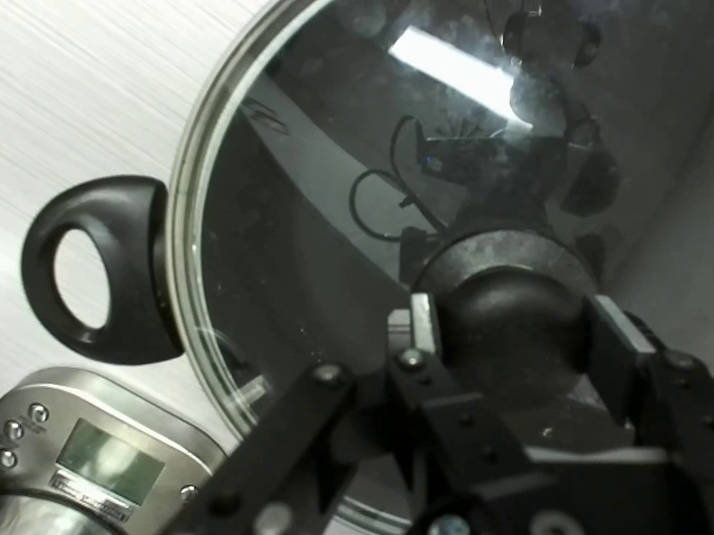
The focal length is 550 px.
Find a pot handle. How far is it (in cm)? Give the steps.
Pixel: (135, 283)
Opposite edges: (88, 181), (107, 362)
Size in pixels = sqrt((107 - 88)^2 + (362 - 181)^2) = 182 px
Physical size: about 7.5 cm
Distance from the camera = focal length * physical size / size in pixels = 550 * 7.5 / 182 = 22.7 cm
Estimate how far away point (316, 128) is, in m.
0.191
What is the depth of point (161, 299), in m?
0.216
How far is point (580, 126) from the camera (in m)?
0.185
